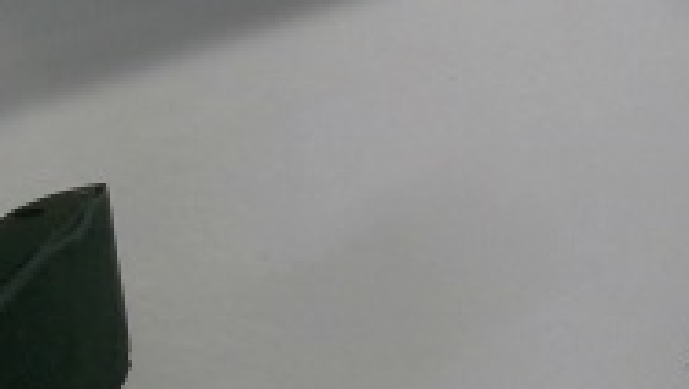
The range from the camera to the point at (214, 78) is 22.1 cm.
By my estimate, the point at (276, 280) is 19.2 cm from the camera.
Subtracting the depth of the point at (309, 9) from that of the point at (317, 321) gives -5.1 cm.
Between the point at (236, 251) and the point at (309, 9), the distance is 8.3 cm.
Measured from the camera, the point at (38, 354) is 8.3 cm away.
